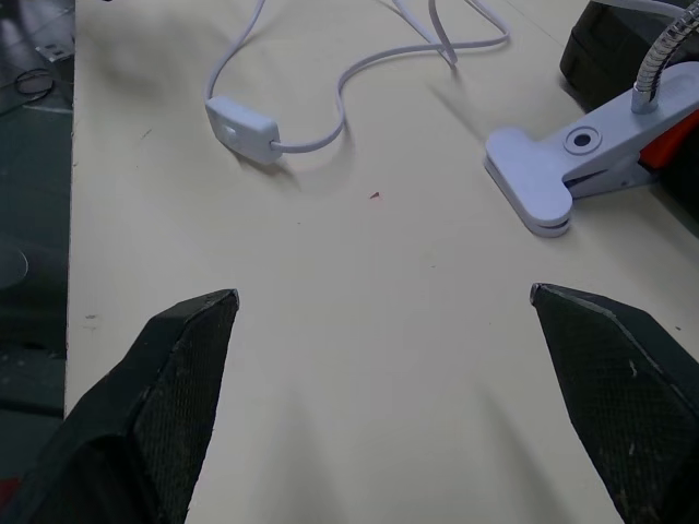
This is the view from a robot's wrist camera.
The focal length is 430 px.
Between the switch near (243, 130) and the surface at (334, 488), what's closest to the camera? The surface at (334, 488).
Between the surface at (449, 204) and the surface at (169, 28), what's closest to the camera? The surface at (449, 204).
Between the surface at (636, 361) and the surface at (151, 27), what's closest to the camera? The surface at (636, 361).
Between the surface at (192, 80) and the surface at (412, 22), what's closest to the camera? The surface at (192, 80).
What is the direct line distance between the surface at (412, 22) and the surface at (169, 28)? 20.6 centimetres.
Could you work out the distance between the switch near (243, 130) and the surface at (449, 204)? 12.7 centimetres.
